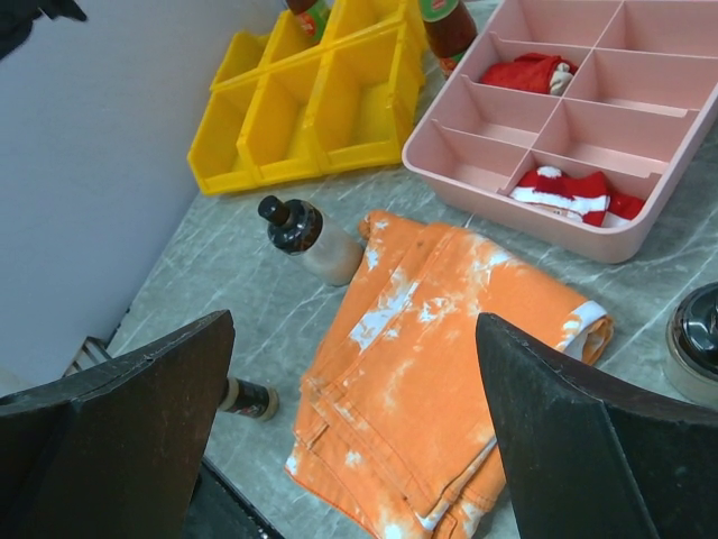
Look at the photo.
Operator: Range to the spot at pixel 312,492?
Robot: 41.8cm
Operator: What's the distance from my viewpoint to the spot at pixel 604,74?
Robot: 43.0cm
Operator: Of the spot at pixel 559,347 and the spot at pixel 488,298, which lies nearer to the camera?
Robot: the spot at pixel 559,347
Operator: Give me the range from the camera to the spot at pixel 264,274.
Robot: 61.3cm
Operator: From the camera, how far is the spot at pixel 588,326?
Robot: 33.5cm
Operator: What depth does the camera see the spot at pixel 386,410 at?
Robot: 41.0cm
